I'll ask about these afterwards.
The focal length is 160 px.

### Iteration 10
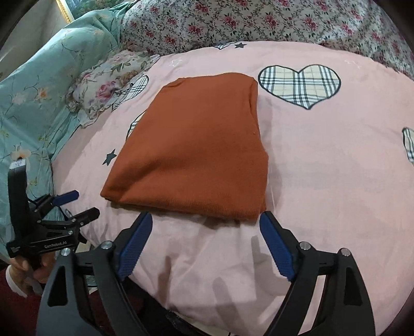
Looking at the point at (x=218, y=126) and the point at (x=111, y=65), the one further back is the point at (x=111, y=65).
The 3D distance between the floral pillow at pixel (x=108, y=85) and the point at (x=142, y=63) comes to 0.198 metres.
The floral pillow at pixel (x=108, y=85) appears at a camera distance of 0.575 metres.
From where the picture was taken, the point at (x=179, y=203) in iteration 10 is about 0.191 metres away.
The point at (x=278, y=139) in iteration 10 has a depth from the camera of 0.237 metres.

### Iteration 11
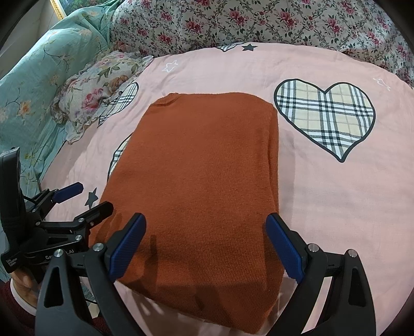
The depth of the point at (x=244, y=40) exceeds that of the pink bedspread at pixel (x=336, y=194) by 0.235 metres.
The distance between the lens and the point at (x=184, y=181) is 0.173 metres.
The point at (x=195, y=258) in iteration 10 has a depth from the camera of 0.172 metres.
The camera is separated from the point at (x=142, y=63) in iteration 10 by 0.613 metres.
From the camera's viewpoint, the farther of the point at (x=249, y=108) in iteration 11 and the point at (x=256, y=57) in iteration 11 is the point at (x=256, y=57) in iteration 11.
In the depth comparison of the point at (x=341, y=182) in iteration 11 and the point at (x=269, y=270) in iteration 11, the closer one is the point at (x=269, y=270) in iteration 11.
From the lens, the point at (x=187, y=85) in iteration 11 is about 0.378 metres away.
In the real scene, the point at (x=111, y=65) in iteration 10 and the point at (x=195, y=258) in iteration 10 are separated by 0.876 metres, point to point.
